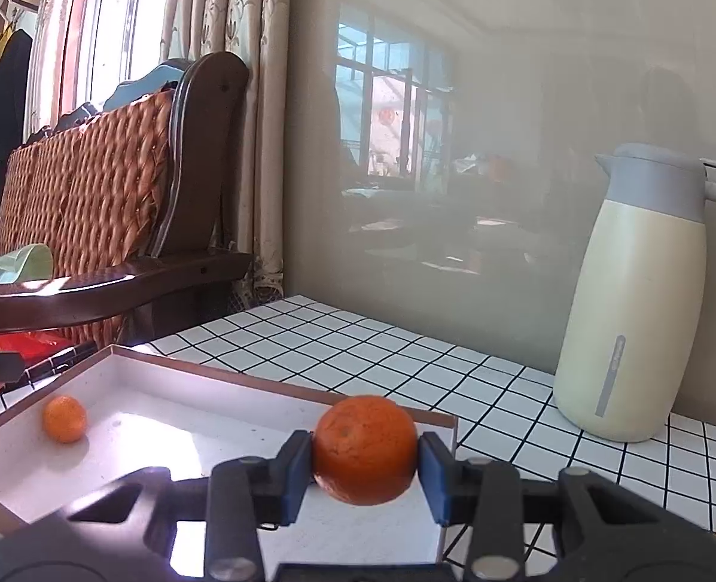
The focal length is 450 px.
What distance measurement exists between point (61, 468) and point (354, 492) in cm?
29.1

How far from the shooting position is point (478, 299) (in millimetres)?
578

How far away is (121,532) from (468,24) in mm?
628

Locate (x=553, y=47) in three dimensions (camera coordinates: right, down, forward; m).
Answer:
(0.234, -0.305, 0.451)

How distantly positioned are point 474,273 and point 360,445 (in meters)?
0.48

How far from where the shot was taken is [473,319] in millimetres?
585

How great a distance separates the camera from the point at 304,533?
9.93 inches

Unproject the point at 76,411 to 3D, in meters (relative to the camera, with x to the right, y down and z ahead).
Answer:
(-0.236, 0.094, 0.309)

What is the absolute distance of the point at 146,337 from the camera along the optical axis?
63.0cm

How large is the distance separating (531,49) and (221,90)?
18.42 inches

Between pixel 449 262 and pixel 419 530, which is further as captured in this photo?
pixel 449 262

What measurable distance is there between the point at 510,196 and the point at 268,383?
36.8 centimetres

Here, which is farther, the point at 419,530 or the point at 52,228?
the point at 52,228

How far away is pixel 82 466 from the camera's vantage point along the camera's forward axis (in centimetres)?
28.2

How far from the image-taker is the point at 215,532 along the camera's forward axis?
63mm

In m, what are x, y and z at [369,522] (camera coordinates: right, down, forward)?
(0.007, 0.152, 0.267)

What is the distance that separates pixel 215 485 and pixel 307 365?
41.5 cm

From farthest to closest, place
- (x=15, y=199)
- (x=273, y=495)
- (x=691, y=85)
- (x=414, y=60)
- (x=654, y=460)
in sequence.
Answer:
(x=15, y=199) → (x=414, y=60) → (x=691, y=85) → (x=654, y=460) → (x=273, y=495)

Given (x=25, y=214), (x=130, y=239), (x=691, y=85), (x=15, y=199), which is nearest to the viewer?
(x=691, y=85)

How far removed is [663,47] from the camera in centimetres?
36.7

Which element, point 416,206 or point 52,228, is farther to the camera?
point 52,228

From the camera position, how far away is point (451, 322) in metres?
0.60

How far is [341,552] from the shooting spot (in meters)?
0.24
